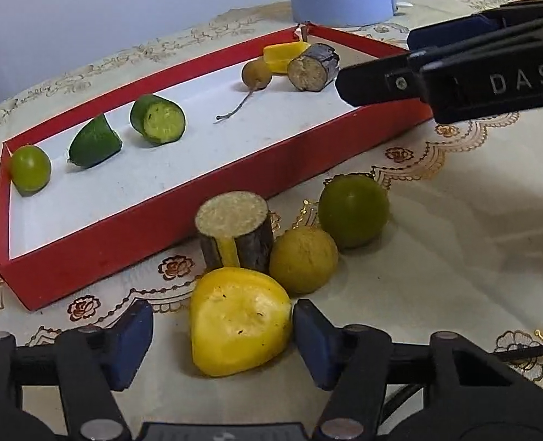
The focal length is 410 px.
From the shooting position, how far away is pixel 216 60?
1.194 feet

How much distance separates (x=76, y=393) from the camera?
68 mm

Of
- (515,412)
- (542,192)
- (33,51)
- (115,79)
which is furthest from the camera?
(33,51)

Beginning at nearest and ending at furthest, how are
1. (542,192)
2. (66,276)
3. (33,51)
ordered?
(66,276)
(542,192)
(33,51)

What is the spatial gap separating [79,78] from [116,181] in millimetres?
322

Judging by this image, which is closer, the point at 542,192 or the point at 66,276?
the point at 66,276

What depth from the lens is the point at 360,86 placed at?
6.78 inches

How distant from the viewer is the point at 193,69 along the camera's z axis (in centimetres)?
35.6

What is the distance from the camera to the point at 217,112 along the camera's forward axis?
32.9 cm

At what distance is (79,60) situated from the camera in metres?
1.075

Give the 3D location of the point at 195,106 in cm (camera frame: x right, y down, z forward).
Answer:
(-6.5, -10.0, 34.4)

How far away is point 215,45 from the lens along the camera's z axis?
19.73 inches

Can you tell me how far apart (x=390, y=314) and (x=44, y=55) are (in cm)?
125.7

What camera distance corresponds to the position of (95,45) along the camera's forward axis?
1063 mm

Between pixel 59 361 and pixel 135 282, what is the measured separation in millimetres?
123

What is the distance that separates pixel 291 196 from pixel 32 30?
117.0 cm

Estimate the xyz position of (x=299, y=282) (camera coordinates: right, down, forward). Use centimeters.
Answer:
(1.2, 2.6, 17.3)

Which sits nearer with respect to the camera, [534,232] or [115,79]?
[534,232]

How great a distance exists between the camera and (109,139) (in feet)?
0.926

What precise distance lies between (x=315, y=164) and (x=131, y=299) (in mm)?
127

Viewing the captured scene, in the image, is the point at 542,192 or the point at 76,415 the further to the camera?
the point at 542,192

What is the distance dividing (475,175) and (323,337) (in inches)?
6.93

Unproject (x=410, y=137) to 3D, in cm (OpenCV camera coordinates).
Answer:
(9.7, -5.6, 27.1)
